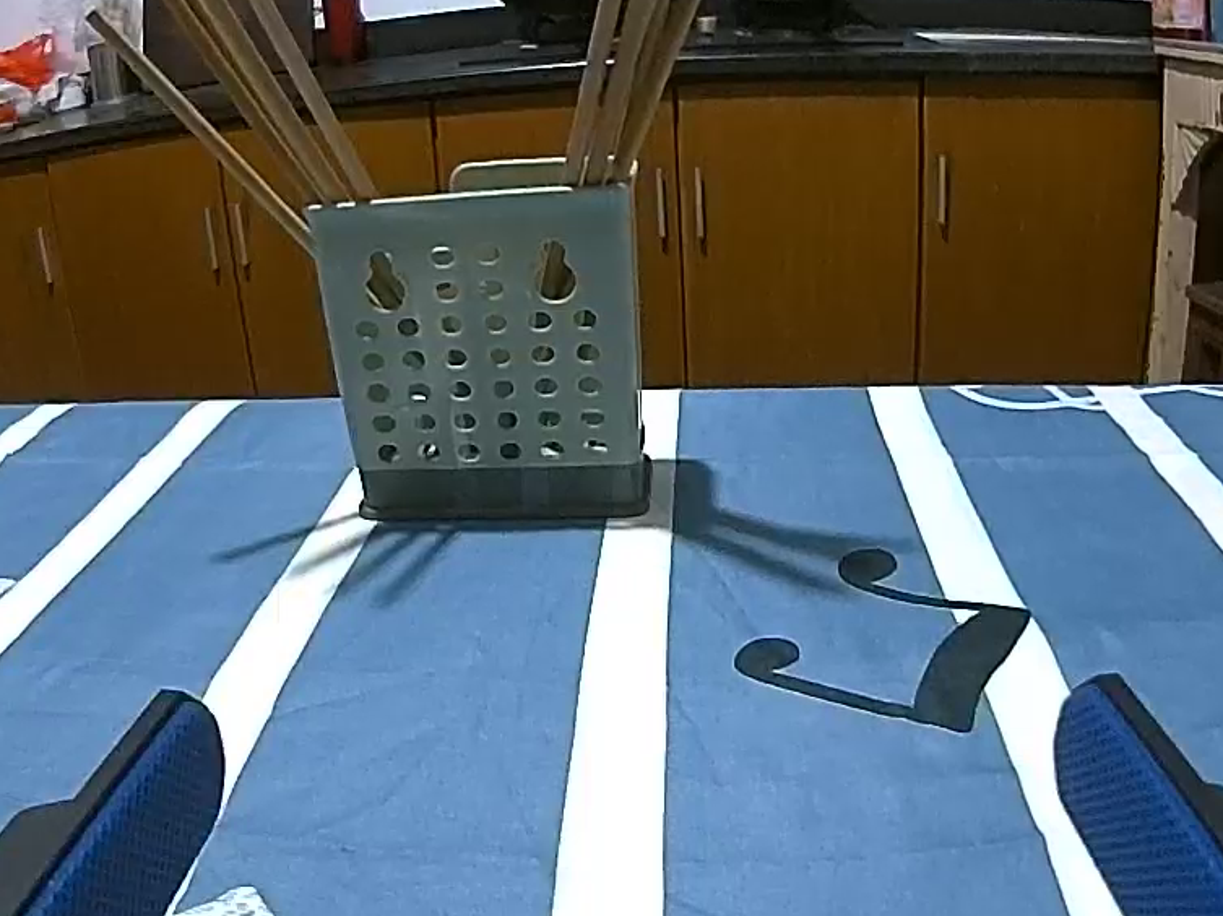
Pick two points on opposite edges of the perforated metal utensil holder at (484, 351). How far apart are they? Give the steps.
Real size ≈ 12.9 cm
Edges: (334, 354), (637, 334)
Apparent size = √((637 − 334)² + (354 − 334)²) = 304 px
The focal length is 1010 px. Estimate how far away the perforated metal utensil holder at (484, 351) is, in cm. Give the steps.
Distance from the camera = focal length × real size ÷ apparent size = 1010 × 12.9 ÷ 304 = 42.9 cm
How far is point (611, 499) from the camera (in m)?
0.435
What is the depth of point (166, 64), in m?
1.989
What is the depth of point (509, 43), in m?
1.886
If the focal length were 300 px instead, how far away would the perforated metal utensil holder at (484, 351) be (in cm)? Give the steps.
Distance from the camera = focal length × real size ÷ apparent size = 300 × 12.9 ÷ 304 = 12.7 cm
